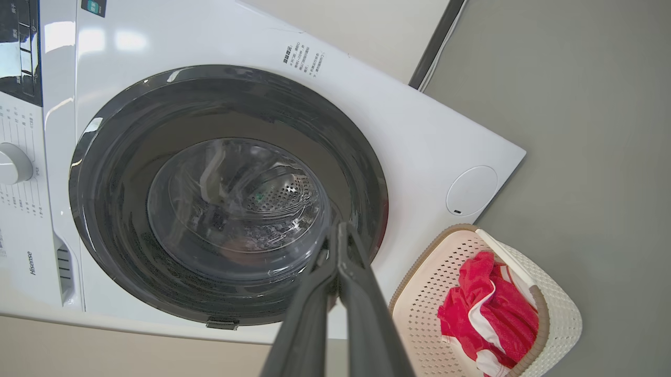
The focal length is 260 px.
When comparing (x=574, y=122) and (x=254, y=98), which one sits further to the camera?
(x=574, y=122)

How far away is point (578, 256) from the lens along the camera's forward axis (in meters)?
0.40

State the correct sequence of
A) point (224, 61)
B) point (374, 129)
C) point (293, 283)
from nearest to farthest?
point (224, 61)
point (374, 129)
point (293, 283)

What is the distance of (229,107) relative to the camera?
0.35m

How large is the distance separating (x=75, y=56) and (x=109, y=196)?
0.613 feet

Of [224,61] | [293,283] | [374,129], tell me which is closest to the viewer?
[224,61]

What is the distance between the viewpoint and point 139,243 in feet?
1.40

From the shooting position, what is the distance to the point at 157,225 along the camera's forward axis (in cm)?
43.8

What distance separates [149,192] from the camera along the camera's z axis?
40.0cm

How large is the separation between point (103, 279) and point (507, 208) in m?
0.82

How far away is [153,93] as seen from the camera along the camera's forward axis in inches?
12.30

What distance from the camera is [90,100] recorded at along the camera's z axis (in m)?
0.33

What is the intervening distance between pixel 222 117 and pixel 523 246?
0.56 m

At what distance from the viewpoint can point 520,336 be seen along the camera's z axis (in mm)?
375

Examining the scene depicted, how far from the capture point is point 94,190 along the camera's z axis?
35.8 centimetres

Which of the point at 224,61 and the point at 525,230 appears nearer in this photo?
the point at 224,61

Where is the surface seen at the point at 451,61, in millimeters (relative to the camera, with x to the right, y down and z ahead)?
(378, -488, 840)

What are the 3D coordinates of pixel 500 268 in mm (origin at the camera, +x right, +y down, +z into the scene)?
(292, 106, 455)

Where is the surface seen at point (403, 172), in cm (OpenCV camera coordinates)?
(12.3, -6.9, 47.5)

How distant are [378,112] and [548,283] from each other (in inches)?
13.52

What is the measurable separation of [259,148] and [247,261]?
0.25 m

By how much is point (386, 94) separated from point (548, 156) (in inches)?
13.64
